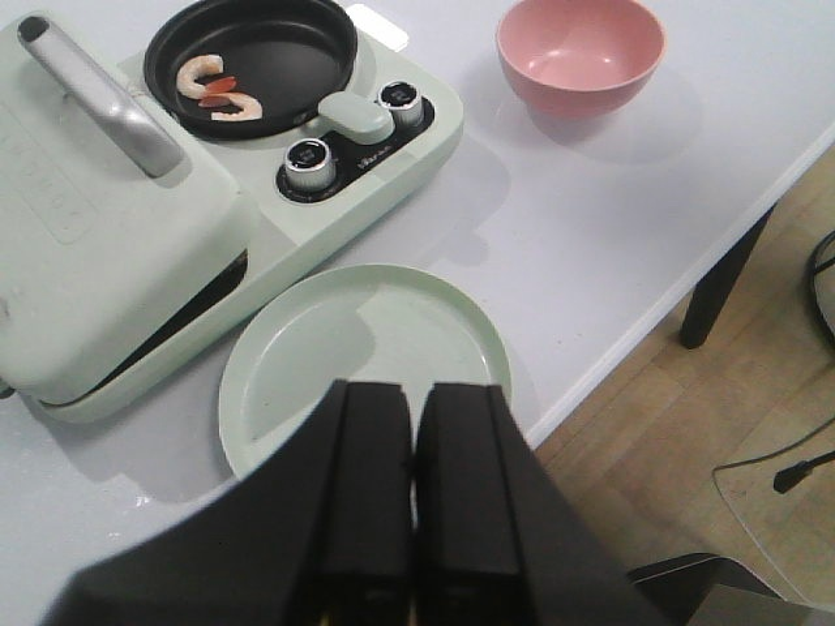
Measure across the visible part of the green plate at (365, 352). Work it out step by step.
True span ~ 17.8 cm
Opposite edges: (220, 390), (490, 322)
Apparent span = sqrt((490 - 220)**2 + (390 - 322)**2) = 278 px
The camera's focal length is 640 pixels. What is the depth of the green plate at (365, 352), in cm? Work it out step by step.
Depth = focal length * true span / apparent span = 640 * 17.8 / 278 = 41.0 cm
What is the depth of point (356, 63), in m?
0.510
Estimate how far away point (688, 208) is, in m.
0.489
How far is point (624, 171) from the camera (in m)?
0.513
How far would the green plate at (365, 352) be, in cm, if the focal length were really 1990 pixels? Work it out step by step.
Depth = focal length * true span / apparent span = 1990 * 17.8 / 278 = 127.4 cm
